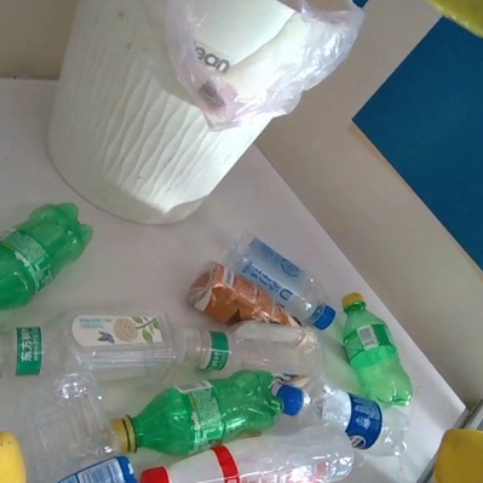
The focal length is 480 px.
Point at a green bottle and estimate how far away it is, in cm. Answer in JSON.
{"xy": [191, 418], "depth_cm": 40.3}
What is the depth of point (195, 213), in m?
0.649
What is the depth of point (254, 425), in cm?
43.8
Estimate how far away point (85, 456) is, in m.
0.338
